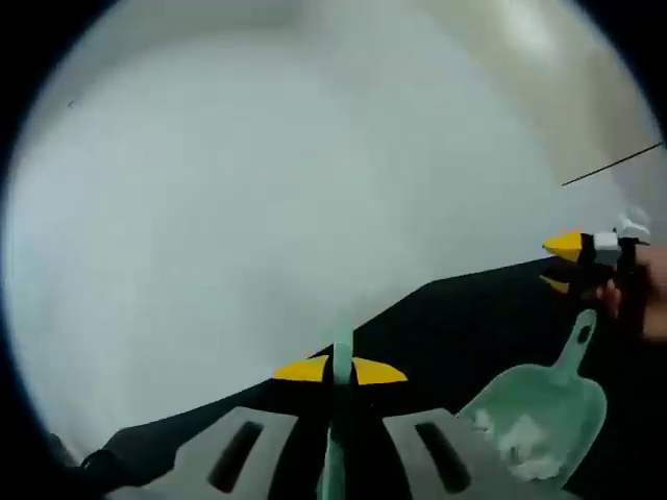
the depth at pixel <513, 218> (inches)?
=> 16.5 in.
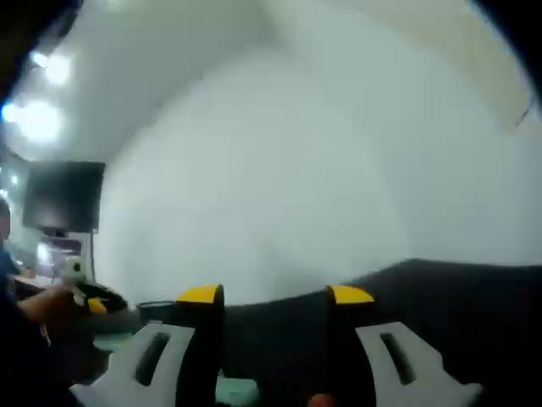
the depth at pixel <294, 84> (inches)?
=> 32.0 in.
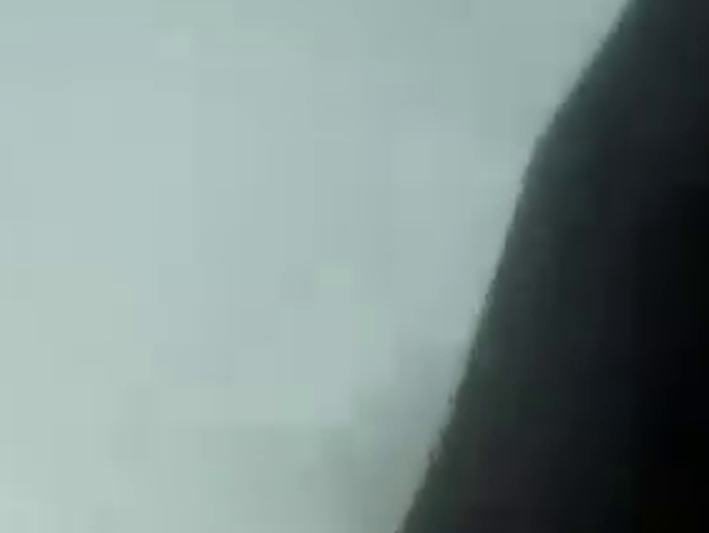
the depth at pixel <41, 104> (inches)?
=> 27.0 in.
